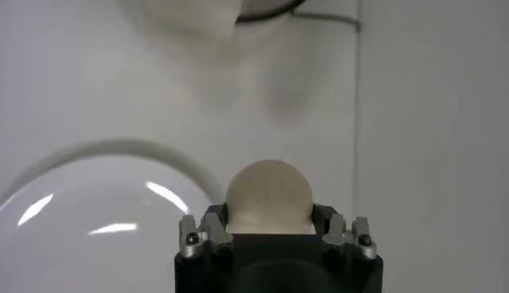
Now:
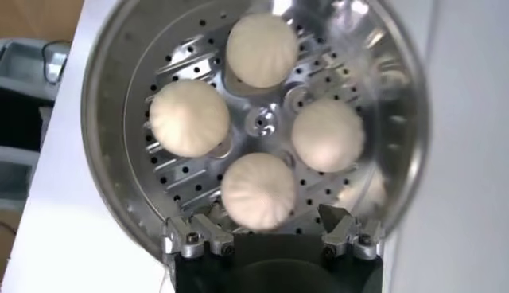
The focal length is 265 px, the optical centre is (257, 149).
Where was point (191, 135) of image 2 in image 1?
out of view
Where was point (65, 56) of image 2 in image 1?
out of view
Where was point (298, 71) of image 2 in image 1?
out of view
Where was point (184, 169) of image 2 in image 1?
out of view
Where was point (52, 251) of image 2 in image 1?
[7, 103]
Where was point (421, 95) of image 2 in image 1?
out of view
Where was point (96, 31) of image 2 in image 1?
out of view
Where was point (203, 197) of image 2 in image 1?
out of view
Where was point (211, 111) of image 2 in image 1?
out of view
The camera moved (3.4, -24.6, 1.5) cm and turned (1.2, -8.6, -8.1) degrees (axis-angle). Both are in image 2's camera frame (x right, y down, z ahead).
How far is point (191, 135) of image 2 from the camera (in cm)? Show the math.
In image 1: out of view, so can't triangulate
Depth by eye ≈ 24.7 cm
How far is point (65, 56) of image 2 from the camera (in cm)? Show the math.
In image 1: out of view, so can't triangulate
Depth by eye ≈ 90.3 cm
